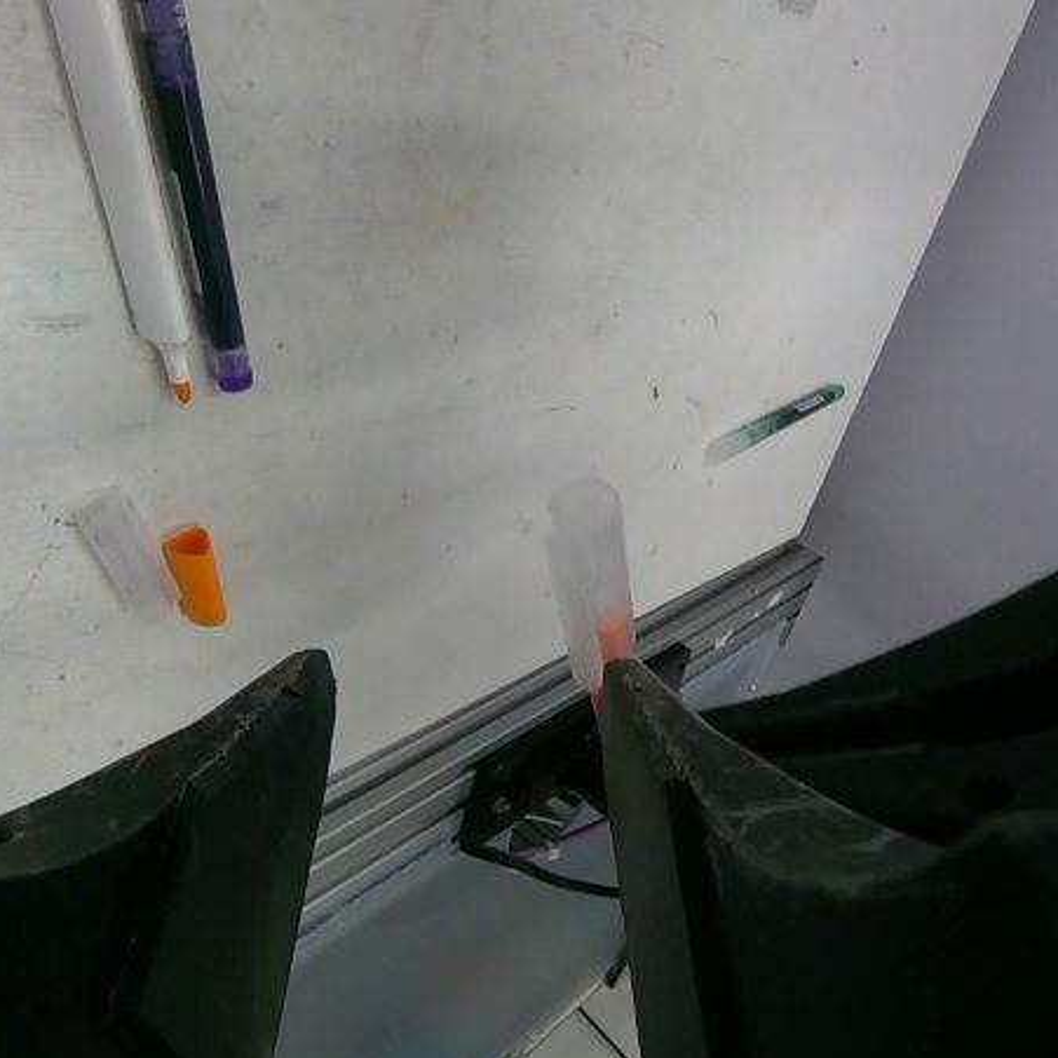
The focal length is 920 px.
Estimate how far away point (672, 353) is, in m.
0.416
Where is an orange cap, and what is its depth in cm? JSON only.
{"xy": [188, 550], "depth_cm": 26.3}
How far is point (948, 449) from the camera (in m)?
0.650
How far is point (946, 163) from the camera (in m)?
0.530
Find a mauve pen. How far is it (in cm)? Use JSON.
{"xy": [172, 64], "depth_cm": 19.0}
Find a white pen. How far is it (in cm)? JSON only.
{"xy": [95, 41], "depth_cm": 17.7}
